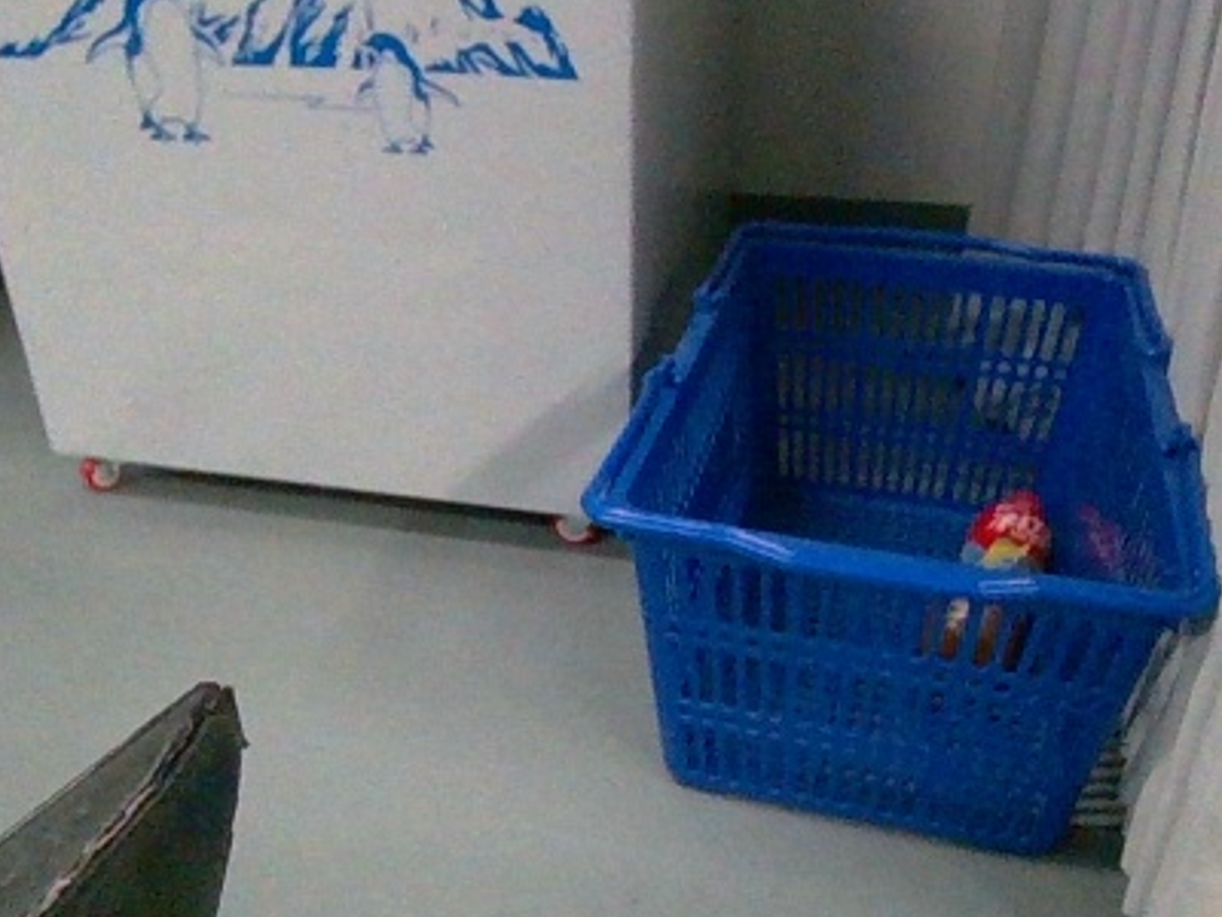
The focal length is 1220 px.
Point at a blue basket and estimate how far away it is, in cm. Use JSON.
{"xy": [866, 383], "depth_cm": 100.6}
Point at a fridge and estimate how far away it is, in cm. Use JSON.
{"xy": [337, 16], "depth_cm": 78.6}
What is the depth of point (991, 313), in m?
0.95
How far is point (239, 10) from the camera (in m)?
0.80
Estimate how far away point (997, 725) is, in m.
0.71
